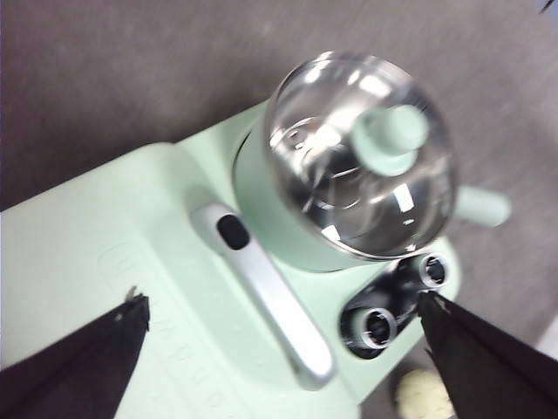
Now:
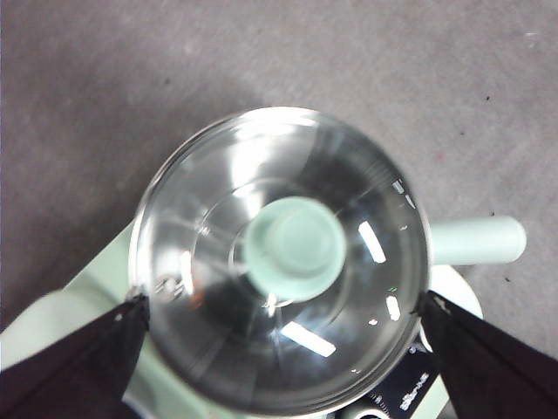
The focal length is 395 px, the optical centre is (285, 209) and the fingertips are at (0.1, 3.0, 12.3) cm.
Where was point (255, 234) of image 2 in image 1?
[363, 122]
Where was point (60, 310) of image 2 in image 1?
[170, 156]
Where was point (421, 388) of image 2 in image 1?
[404, 322]
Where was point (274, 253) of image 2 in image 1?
[380, 132]
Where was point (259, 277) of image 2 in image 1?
[362, 147]
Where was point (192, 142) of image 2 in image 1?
[320, 58]
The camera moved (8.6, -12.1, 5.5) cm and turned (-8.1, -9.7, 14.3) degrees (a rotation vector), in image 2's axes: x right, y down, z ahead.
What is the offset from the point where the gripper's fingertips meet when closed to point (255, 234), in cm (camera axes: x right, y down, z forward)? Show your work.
Same point in image 1: (363, 122)
Lens distortion: small
Corrected for the turn = (363, 122) rotated by (8.1, 9.7, -14.3) degrees = (406, 29)
Disparity in y = 29 - 234 = -205 px
Pixels from centre = 29 - 209 = -180 px
Depth = (focal length * move down - pixels from centre * move ahead) / disparity = (395 * (-12.1) - (-180) * 5.5) / (-205) = (-4779.5 - (-990)) / (-205) = -3789.5 / (-205) = 18.5 cm
Right of the camera = (x - centre x) * depth / focal length = (255 - 285) * 18.5 / 395 = -1.4 cm
Down from the camera = (y - centre y) * depth / focal length = (234 - 209) * 18.5 / 395 = 1.2 cm
From the fingertips = (right, down, depth) - fingertips = (-1.4, 1.2, 18.5) - (0.1, 3.0, 12.3) = (-1.5, -1.8, 6.2) cm
Is that point where the fingertips would close? no
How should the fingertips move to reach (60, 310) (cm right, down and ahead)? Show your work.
Same point in image 1: (170, 156)
Lens distortion: small
Corrected for the turn = (170, 156) rotated by (8.1, 9.7, -14.3) degrees = (221, 123)
Disparity in y = 123 - 310 = -187 px
Pixels from centre = 123 - 209 = -86 px
Depth = (focal length * move down - pixels from centre * move ahead) / disparity = (395 * (-12.1) - (-86) * 5.5) / (-187) = (-4779.5 - (-473)) / (-187) = -4306.5 / (-187) = 23.0 cm
Right of the camera = (x - centre x) * depth / focal length = (60 - 285) * 23.0 / 395 = -13.1 cm
Down from the camera = (y - centre y) * depth / focal length = (310 - 209) * 23.0 / 395 = 5.9 cm
From the fingertips = (right, down, depth) - fingertips = (-13.1, 5.9, 23.0) - (0.1, 3.0, 12.3) = (-13.2, 2.9, 10.7) cm
Is that point where the fingertips would close? no
